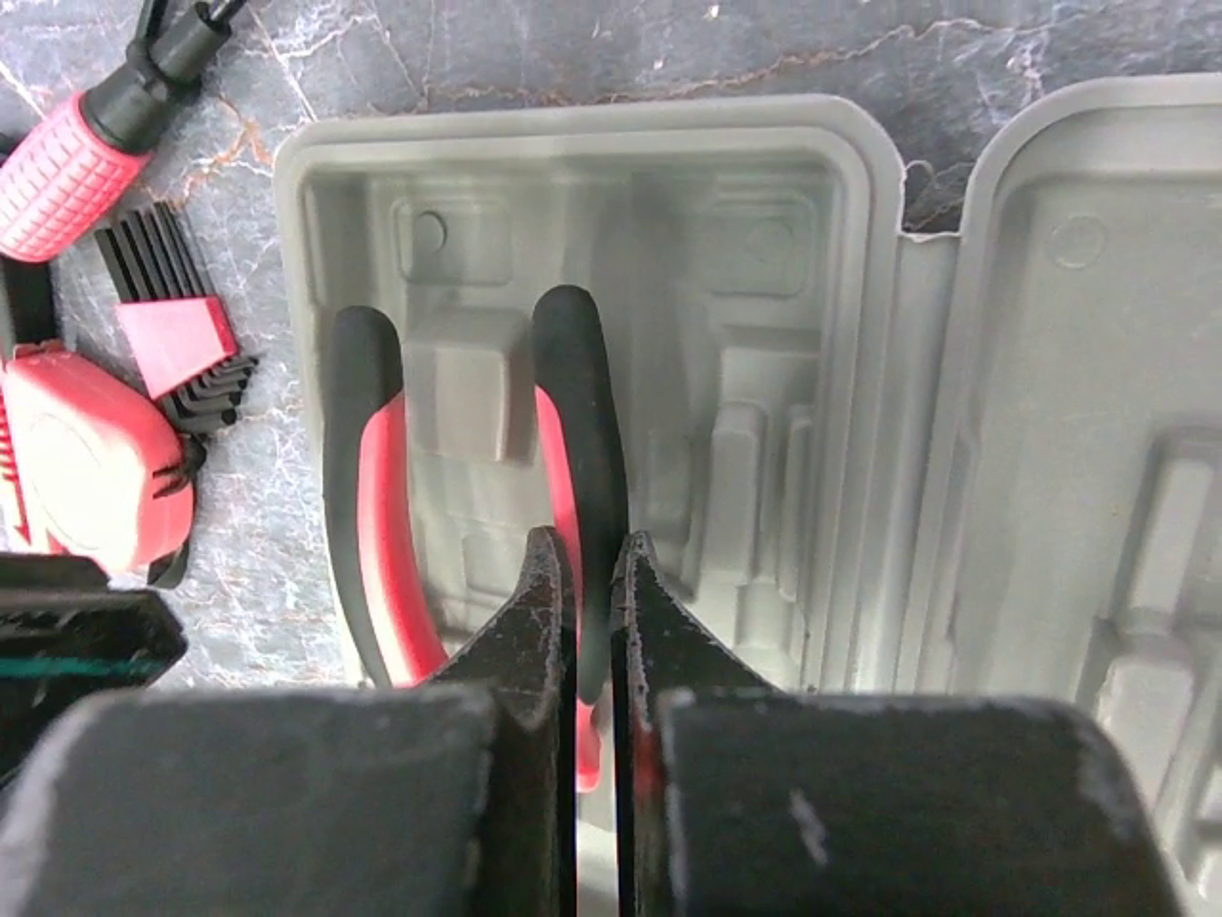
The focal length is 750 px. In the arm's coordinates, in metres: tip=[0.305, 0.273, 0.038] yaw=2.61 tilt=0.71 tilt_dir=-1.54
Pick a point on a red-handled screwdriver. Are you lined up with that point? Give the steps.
Red-handled screwdriver: at (79, 161)
Where the gripper would land if lowered vertically: (642, 508)
Offset right in the picture ≈ -0.141 m
Offset up in the picture ≈ 0.077 m
Picture right, in the arm's axes = (cos(yaw), sin(yaw)) = (cos(2.61), sin(2.61)) = (-0.862, 0.507)
Picture up, in the arm's axes = (-sin(yaw), cos(yaw)) = (-0.507, -0.862)
Move = offset right × picture right + offset up × picture up = -0.141 × (-0.862, 0.507) + 0.077 × (-0.507, -0.862) = (0.083, -0.138) m
New position = tip + move = (0.305, 0.273) + (0.083, -0.138) = (0.388, 0.135) m
Distance to move = √(0.083² + (-0.138)²) = 0.161 m
Lined up (within 0.02 m)? 0.161 ≥ 0.02, so no
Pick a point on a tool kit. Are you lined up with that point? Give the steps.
Tool kit: at (923, 459)
Where the gripper would land if lowered vertically: (642, 508)
Offset right in the picture ≈ 0.058 m
Offset up in the picture ≈ 0.022 m
Picture right, in the arm's axes = (cos(yaw), sin(yaw)) = (cos(2.61), sin(2.61)) = (-0.862, 0.507)
Picture up, in the arm's axes = (-sin(yaw), cos(yaw)) = (-0.507, -0.862)
Move = offset right × picture right + offset up × picture up = 0.058 × (-0.862, 0.507) + 0.022 × (-0.507, -0.862) = (-0.061, 0.010) m
New position = tip + move = (0.305, 0.273) + (-0.061, 0.010) = (0.244, 0.283) m
Distance to move = √((-0.061)² + 0.010²) = 0.062 m
Lined up (within 0.02 m)? 0.062 ≥ 0.02, so no
